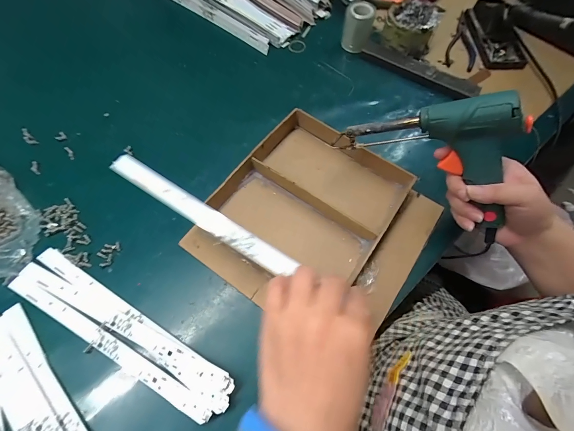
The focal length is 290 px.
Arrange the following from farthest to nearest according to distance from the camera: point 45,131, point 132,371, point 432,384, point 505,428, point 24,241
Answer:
point 45,131 > point 24,241 > point 132,371 > point 432,384 > point 505,428

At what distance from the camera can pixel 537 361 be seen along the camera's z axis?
170 mm

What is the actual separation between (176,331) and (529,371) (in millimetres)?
316

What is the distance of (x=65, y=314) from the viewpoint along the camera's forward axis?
337 mm

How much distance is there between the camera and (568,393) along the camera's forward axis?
16.1 centimetres

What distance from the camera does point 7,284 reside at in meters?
0.354

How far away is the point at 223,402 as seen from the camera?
0.956 ft

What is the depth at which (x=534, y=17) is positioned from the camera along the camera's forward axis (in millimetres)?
479

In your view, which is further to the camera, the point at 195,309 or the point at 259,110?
the point at 259,110

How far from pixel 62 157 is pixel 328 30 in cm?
51.3

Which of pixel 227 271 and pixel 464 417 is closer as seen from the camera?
pixel 464 417

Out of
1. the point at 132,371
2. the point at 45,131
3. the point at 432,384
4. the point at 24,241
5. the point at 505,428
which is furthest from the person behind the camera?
the point at 45,131

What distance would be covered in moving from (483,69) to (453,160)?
325 millimetres

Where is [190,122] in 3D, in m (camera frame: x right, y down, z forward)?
(-0.155, -0.149, 0.465)

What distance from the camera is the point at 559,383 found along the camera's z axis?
0.534 ft

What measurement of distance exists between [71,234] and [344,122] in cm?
42.4

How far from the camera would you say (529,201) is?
0.293 metres

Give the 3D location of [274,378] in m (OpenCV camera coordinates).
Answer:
(-0.009, 0.111, 0.198)

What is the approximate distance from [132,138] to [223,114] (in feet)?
0.469

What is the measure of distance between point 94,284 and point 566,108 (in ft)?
2.476

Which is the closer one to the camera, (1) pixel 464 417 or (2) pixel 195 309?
(1) pixel 464 417

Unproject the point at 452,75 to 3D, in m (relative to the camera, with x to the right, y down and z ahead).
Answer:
(0.291, -0.247, 0.512)

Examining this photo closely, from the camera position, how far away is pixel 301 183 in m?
0.433
